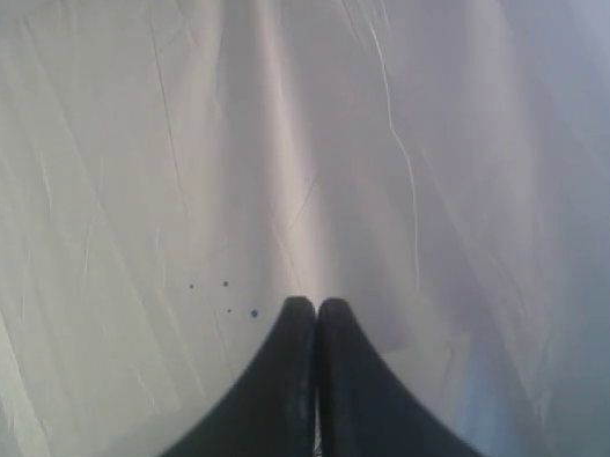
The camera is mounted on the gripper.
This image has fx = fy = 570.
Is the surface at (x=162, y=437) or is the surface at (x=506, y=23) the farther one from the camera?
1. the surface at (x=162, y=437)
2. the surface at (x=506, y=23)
1
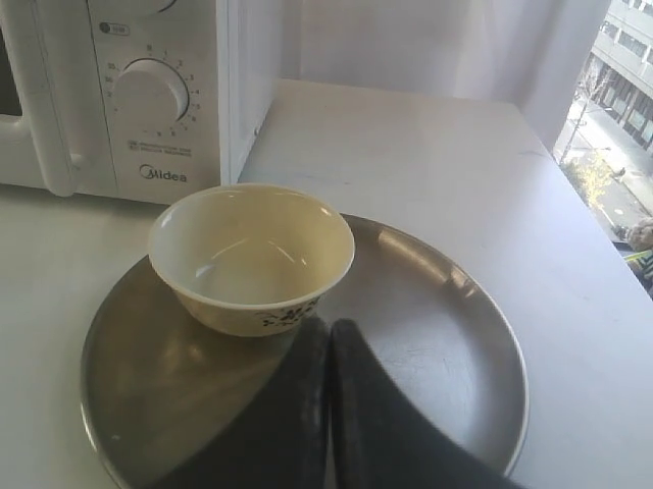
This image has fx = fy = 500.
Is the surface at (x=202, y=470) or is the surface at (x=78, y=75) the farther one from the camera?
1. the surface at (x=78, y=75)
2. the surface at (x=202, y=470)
1
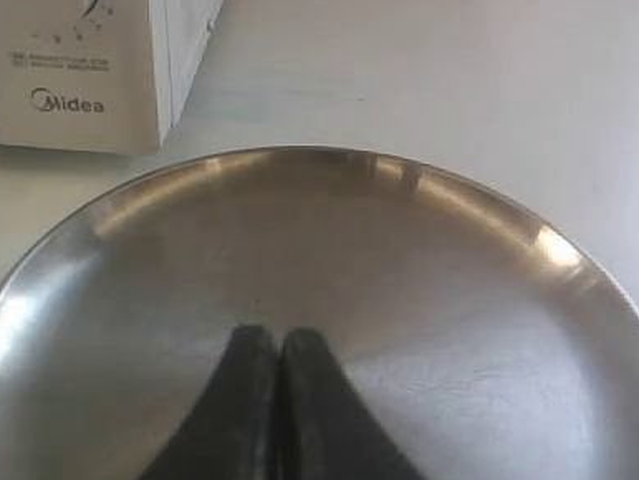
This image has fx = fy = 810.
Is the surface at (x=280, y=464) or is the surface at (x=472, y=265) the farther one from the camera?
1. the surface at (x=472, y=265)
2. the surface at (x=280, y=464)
1
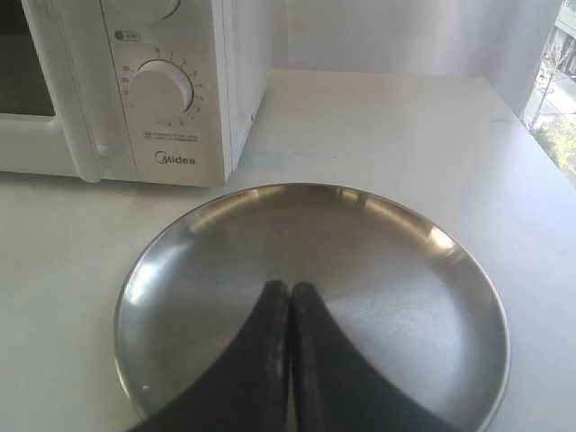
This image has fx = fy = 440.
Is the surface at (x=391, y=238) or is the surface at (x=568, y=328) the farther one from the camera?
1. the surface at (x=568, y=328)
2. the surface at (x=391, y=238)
2
